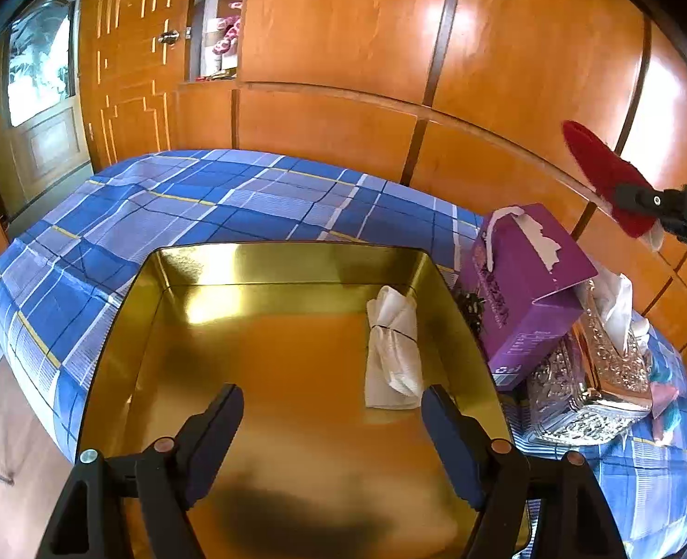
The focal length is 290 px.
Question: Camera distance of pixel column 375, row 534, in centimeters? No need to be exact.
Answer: 13 cm

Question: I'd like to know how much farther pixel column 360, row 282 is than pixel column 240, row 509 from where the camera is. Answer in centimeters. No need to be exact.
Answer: 16 cm

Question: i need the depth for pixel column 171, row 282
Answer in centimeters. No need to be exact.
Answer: 25 cm

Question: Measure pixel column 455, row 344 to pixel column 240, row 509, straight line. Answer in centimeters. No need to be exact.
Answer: 21 cm

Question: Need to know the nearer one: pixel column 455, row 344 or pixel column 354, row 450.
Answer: pixel column 354, row 450

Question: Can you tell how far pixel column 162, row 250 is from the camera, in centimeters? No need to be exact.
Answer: 23 cm

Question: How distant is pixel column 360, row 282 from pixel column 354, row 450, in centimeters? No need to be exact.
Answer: 17 cm

